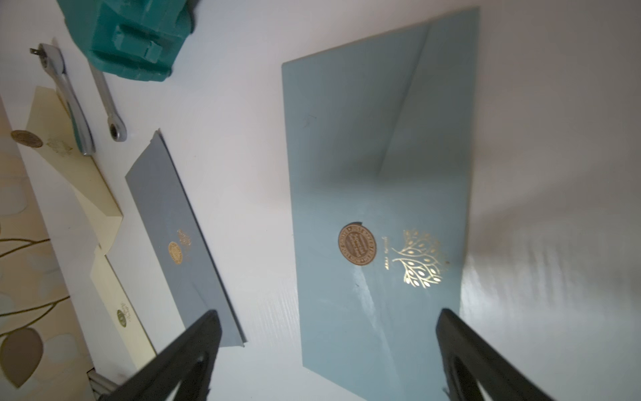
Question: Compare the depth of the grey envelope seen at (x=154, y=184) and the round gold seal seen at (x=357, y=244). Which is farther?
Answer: The grey envelope.

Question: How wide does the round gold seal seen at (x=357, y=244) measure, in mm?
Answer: 27 mm.

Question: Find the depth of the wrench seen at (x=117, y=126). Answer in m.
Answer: 0.259 m.

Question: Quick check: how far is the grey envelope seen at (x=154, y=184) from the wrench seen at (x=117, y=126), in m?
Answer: 0.079 m.

